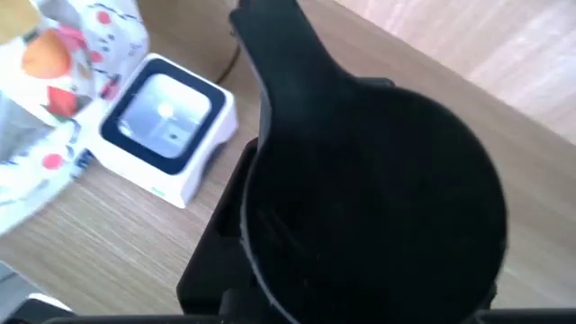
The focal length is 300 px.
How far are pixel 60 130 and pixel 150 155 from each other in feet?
0.259

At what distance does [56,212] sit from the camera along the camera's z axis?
27.2cm

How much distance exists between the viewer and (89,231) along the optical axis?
0.270m

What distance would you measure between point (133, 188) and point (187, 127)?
91 mm

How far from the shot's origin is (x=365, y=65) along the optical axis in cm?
37.8

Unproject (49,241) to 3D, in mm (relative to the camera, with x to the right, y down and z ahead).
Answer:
(-213, 74, 262)

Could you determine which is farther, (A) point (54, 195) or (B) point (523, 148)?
(B) point (523, 148)

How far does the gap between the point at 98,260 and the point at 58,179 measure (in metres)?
0.085

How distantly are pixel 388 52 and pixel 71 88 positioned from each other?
35.9cm

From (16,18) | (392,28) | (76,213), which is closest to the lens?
(16,18)

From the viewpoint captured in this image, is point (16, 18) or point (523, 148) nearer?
point (16, 18)

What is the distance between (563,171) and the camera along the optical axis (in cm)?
38.2

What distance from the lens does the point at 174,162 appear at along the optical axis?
25.3cm

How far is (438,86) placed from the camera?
0.387 metres

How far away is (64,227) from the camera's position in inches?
10.56

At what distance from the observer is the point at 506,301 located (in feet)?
1.028

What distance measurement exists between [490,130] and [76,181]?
492 mm

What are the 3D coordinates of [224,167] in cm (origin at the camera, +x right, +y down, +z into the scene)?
(-6.5, 0.8, 31.0)

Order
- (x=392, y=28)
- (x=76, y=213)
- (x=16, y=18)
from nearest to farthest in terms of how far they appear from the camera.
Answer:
(x=16, y=18)
(x=76, y=213)
(x=392, y=28)

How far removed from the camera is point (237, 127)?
0.327 meters

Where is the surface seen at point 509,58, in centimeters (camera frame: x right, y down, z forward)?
(25.0, -11.3, 32.2)

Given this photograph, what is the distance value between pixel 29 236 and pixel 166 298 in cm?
13.6

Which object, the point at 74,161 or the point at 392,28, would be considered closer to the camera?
the point at 74,161
